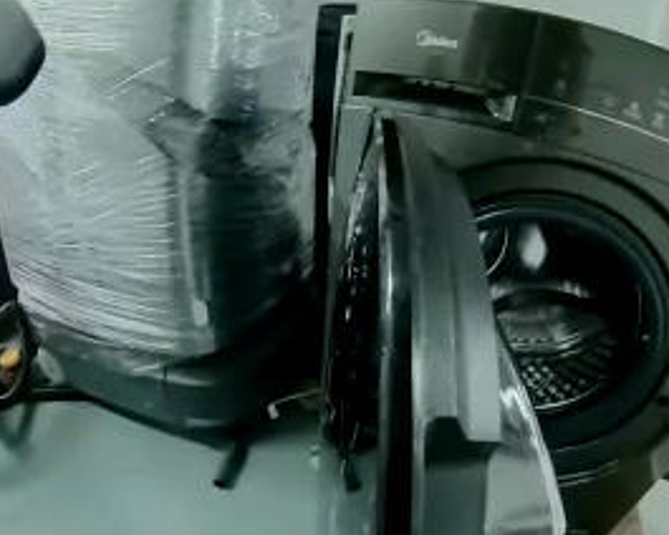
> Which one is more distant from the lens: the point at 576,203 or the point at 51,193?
the point at 51,193
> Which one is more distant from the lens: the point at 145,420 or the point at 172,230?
the point at 145,420
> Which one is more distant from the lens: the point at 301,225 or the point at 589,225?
the point at 301,225
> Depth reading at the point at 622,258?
37.8 cm
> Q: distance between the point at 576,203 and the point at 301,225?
72.0 cm
